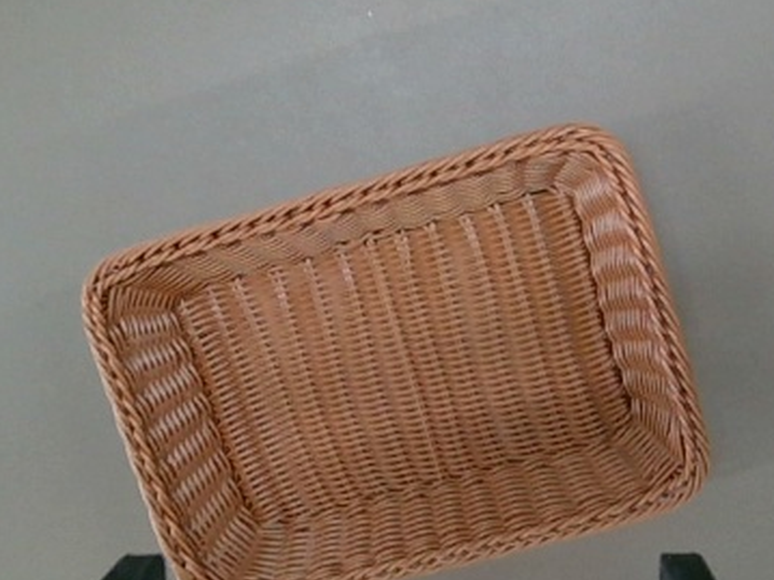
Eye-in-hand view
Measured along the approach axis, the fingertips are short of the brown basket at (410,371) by 0.395 metres.
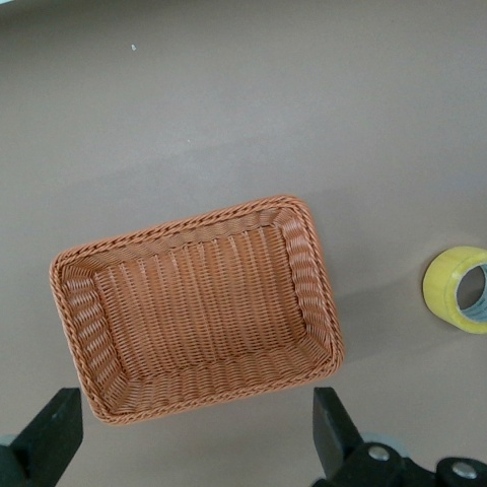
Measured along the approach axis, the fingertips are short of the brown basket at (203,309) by 0.392 metres.
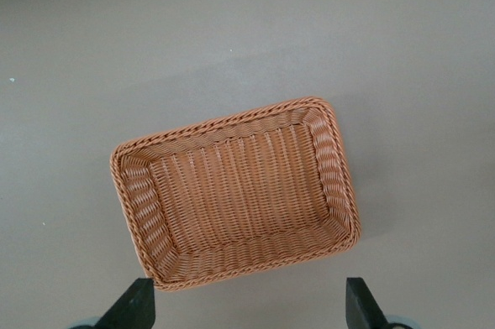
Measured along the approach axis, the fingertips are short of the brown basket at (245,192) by 0.383 metres.
